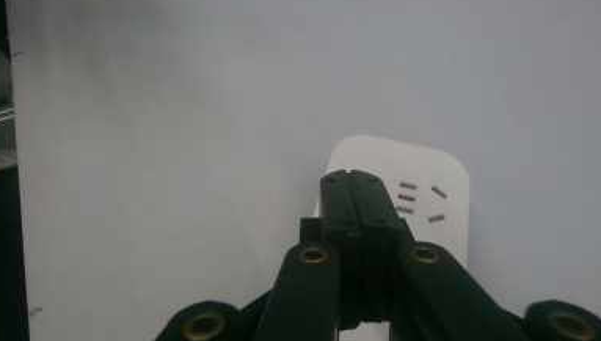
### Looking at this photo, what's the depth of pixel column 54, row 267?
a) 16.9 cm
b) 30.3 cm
a

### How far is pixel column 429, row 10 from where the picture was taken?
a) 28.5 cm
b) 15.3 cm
a

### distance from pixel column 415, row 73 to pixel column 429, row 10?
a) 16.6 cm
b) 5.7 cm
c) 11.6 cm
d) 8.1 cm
d

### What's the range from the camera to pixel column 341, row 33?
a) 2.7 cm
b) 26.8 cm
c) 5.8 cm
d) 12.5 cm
b

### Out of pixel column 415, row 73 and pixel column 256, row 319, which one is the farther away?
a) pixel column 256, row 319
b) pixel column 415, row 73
b

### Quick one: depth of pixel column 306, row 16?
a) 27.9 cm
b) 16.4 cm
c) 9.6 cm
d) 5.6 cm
a

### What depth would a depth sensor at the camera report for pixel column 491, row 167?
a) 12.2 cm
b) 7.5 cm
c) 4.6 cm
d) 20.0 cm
d

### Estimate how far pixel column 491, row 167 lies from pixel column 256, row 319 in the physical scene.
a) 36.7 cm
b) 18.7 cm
b

